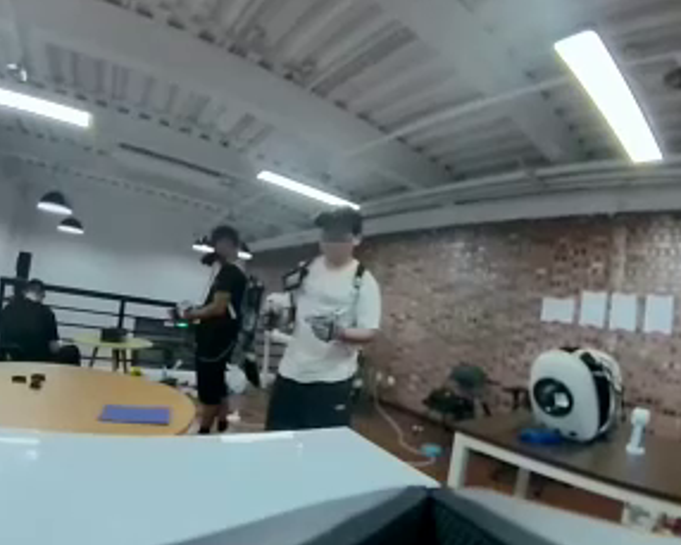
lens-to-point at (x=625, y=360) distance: 2.15 meters
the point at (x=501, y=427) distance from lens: 1.29 meters
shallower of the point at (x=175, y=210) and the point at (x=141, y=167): the point at (x=141, y=167)
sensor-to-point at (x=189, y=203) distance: 5.36 meters
